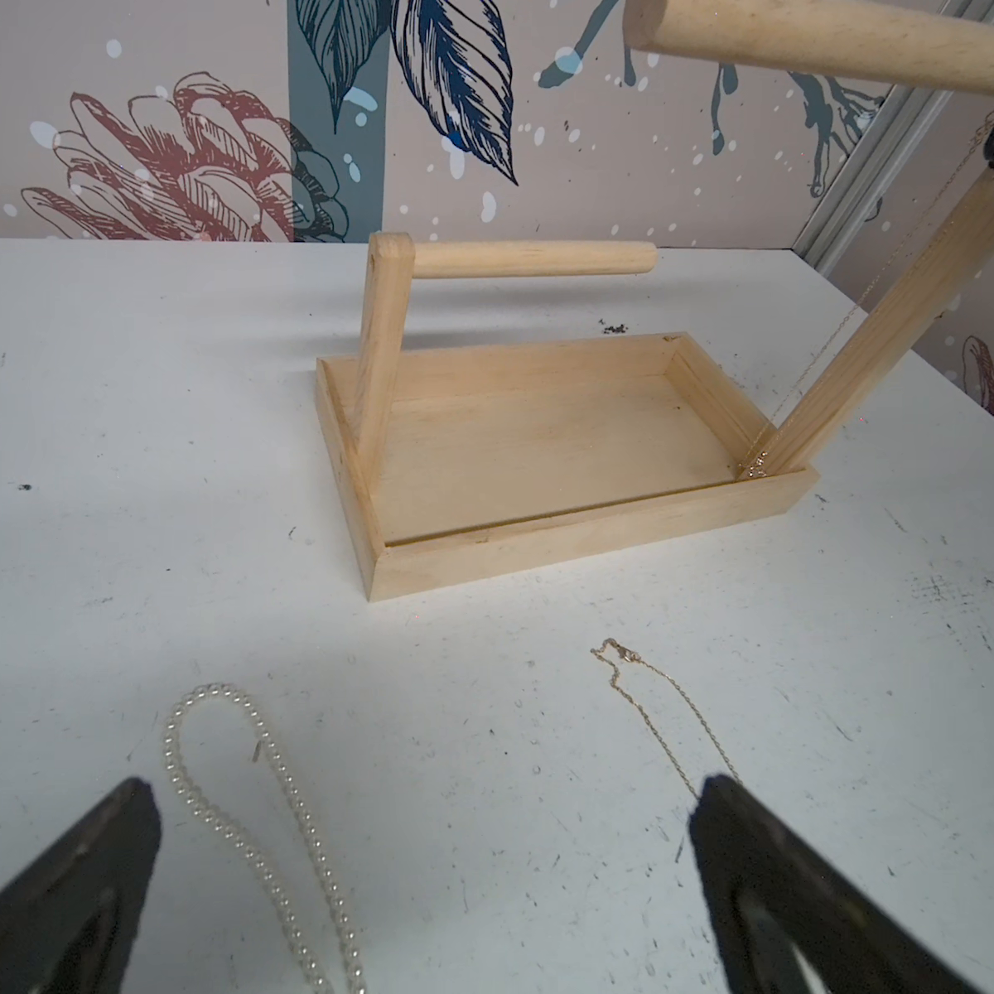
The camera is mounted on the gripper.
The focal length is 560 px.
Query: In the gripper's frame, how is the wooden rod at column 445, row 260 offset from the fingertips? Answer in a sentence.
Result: In gripper coordinates, the offset from the fingertips to the wooden rod at column 445, row 260 is 0.4 in to the right, 2.4 in up and 7.6 in forward.
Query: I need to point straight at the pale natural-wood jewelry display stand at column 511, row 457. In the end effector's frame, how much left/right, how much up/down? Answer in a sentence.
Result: In the end effector's frame, pointing the fingers straight at the pale natural-wood jewelry display stand at column 511, row 457 calls for a shift of 2.4 in to the right and 2.7 in down.
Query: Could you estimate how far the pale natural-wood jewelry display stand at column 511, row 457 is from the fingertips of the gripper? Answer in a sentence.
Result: The pale natural-wood jewelry display stand at column 511, row 457 sits 11.8 in from the gripper's fingertips.
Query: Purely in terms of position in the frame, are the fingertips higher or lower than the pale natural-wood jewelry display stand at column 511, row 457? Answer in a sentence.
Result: The fingertips are lower in the frame.
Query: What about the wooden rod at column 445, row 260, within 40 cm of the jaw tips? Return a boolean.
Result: true
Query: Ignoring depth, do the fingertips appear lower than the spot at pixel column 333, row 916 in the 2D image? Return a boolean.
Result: False.
